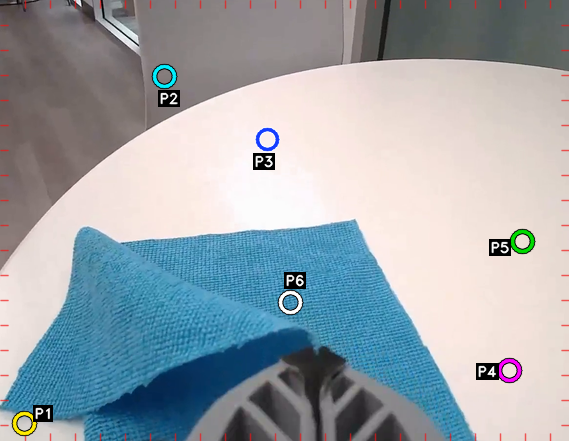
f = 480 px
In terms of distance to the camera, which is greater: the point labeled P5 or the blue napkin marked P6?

point labeled P5

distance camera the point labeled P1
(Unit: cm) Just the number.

18.2

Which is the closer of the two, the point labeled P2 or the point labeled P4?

point labeled P4

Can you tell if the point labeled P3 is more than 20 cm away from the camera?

Yes

